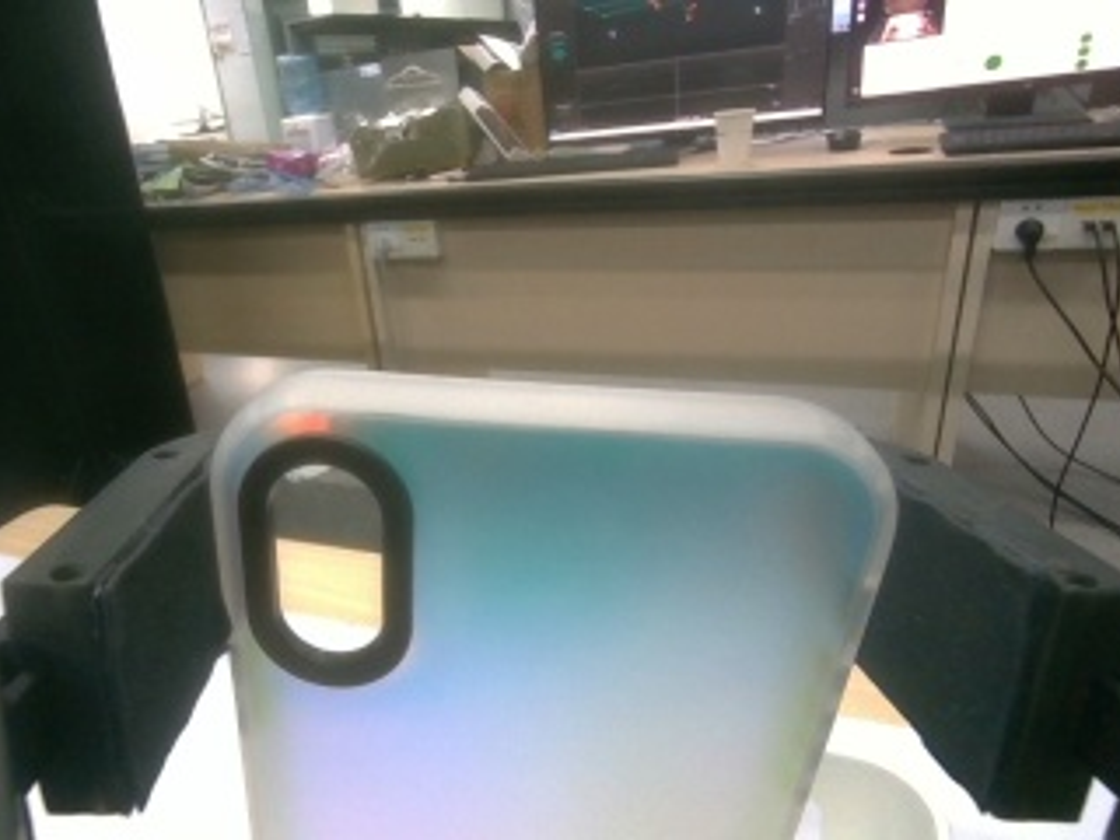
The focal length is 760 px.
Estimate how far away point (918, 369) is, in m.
1.421
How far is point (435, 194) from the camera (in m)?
1.564
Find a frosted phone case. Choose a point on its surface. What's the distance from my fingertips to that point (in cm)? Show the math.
Where the fingertips would meet: pixel (518, 465), depth: about 11.2 cm
Frosted phone case: pixel (589, 691), depth: about 8.4 cm
Forward = object depth - fingertip depth = 8.4 - 11.2 = -2.8 cm
Right of the fingertips: about 0.6 cm
Down from the fingertips: about 2.3 cm
Distance = sqrt(forward^2 + right^2 + down^2) = sqrt((-2.8)^2 + 0.6^2 + 2.3^2) = 3.7 cm
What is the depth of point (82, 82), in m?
1.262
